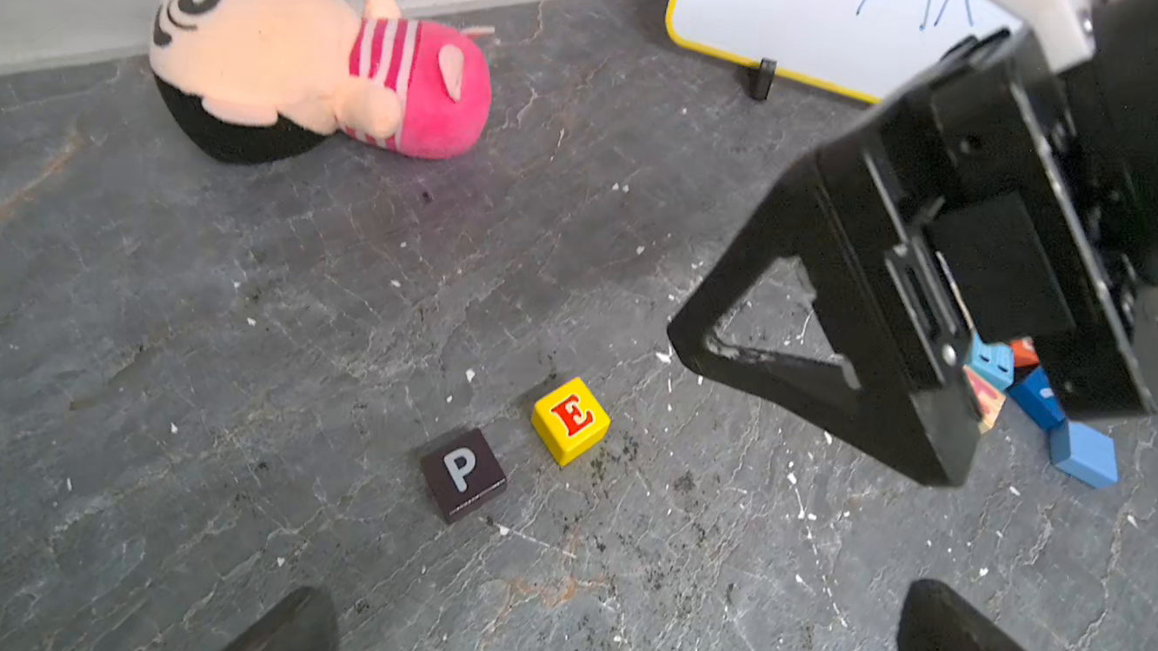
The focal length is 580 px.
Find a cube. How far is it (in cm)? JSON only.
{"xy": [1081, 451], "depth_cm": 35.8}
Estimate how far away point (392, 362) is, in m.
0.31
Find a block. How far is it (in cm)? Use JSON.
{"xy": [570, 418], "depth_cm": 29.1}
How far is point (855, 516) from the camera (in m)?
0.32
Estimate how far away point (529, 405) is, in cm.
31.1
